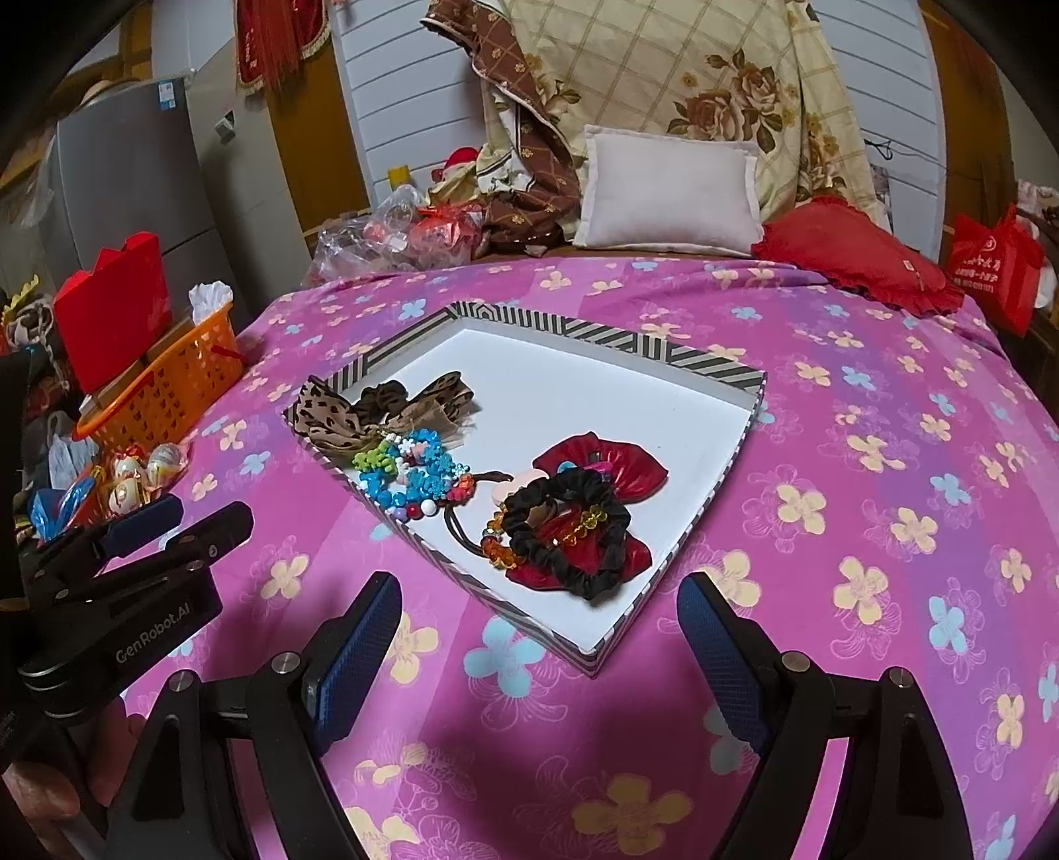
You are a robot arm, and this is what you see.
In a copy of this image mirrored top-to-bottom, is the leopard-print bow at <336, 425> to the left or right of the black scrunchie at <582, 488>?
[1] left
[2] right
[1] left
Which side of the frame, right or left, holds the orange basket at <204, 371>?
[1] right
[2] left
[2] left
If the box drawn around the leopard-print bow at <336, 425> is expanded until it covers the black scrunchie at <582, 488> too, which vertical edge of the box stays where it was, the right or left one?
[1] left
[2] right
[1] left
